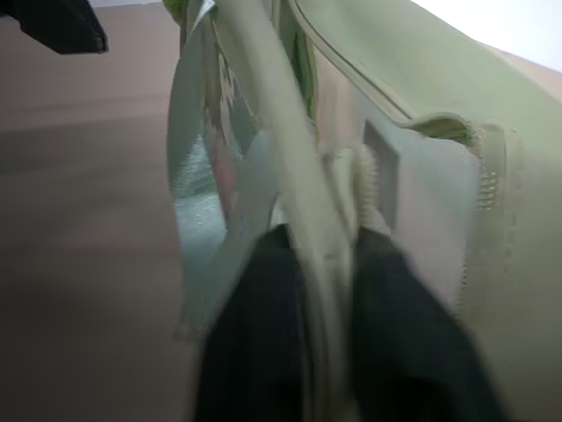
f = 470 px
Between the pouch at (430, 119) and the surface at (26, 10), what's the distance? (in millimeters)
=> 155 mm
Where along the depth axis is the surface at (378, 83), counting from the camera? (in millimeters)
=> 130 mm
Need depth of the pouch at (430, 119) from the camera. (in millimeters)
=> 112 mm
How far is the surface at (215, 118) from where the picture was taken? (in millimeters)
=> 180 mm
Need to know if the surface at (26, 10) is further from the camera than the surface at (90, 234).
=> no
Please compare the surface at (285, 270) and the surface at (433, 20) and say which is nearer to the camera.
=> the surface at (285, 270)
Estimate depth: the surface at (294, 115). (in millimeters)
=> 99 mm
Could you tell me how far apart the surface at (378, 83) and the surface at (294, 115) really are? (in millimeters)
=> 42 mm
